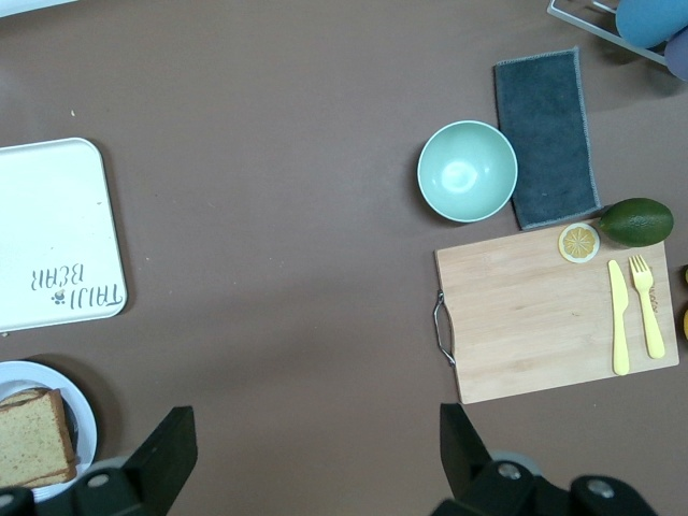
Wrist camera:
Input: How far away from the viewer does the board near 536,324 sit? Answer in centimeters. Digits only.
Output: 61
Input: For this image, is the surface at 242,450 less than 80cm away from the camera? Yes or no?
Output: Yes.
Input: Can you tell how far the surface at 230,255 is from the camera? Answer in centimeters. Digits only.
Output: 62
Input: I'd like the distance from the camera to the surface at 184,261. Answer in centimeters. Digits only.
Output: 62
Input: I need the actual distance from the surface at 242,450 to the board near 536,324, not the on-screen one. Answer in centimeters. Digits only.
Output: 48
